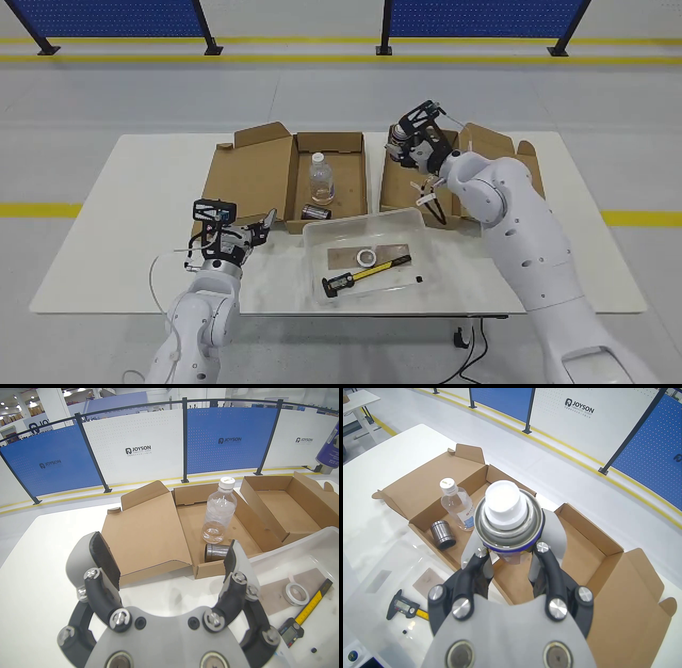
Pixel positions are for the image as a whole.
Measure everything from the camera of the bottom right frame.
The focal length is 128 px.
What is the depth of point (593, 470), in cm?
178.7
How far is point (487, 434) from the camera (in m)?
2.074
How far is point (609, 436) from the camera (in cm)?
152.1
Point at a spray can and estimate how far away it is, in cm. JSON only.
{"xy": [507, 516], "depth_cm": 6.5}
